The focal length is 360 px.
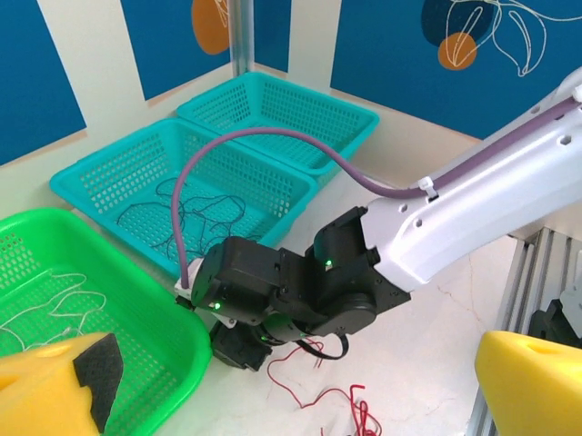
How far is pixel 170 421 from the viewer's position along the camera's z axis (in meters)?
0.408

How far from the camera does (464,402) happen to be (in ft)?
1.448

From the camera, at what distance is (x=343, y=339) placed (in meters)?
0.359

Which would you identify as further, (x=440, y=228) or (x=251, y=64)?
(x=251, y=64)

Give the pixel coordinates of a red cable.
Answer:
(356, 407)

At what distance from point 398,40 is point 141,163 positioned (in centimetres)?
51.9

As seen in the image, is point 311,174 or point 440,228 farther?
point 311,174

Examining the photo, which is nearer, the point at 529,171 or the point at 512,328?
the point at 529,171

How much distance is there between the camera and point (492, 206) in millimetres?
227

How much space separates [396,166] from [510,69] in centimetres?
28.1

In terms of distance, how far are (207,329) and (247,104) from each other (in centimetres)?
59.9

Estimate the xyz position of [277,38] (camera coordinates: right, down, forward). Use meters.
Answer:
(-0.030, -0.392, 0.779)

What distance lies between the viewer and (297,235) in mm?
626

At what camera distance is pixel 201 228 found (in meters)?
0.619

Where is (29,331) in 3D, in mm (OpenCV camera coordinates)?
(-346, 150, 467)

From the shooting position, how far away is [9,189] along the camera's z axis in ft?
1.793

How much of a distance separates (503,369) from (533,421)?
0.012 m

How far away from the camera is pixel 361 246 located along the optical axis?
0.281 meters
